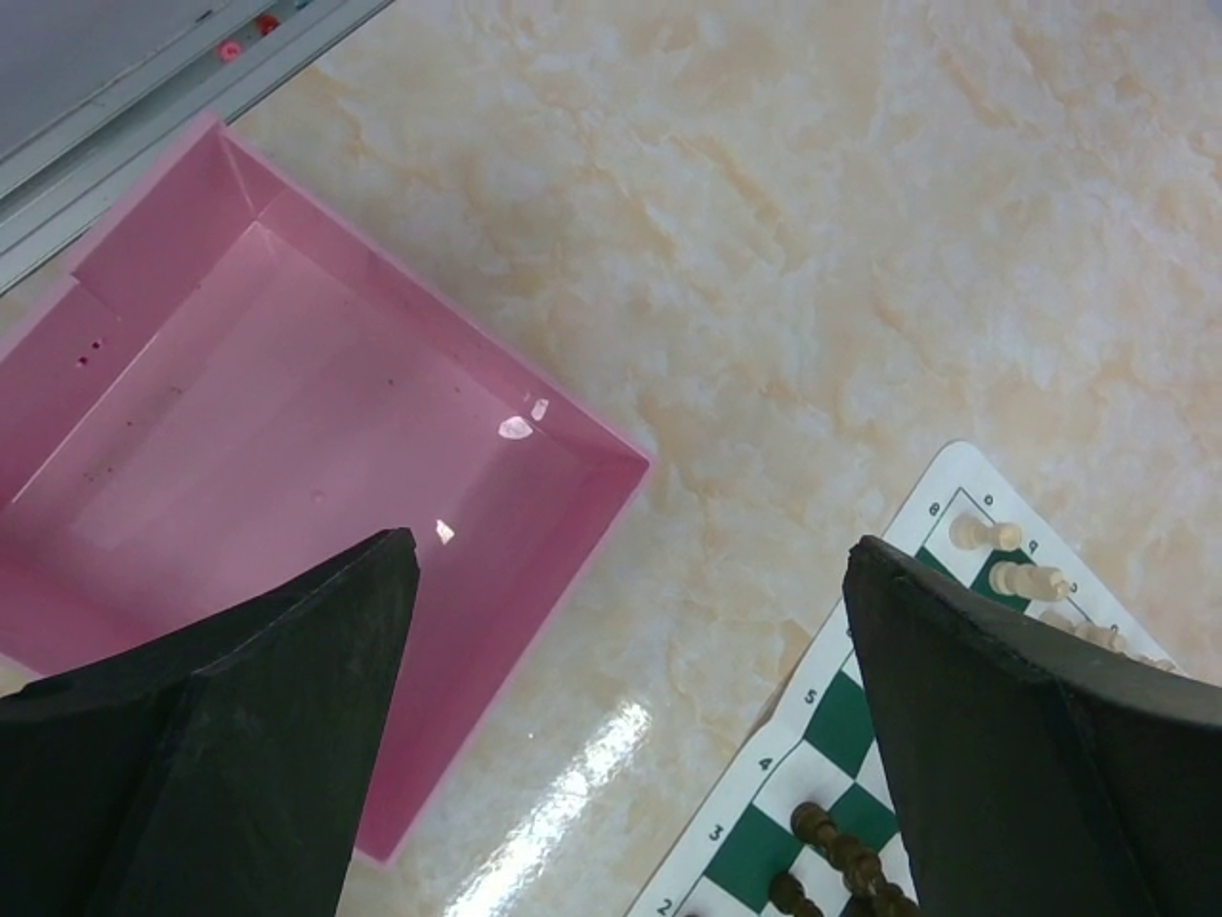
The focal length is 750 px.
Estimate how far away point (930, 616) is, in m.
0.106
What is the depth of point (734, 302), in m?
0.338
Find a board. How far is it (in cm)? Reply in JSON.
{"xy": [812, 753], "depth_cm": 34.2}
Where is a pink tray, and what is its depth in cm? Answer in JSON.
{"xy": [239, 396], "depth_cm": 26.9}
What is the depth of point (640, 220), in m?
0.324
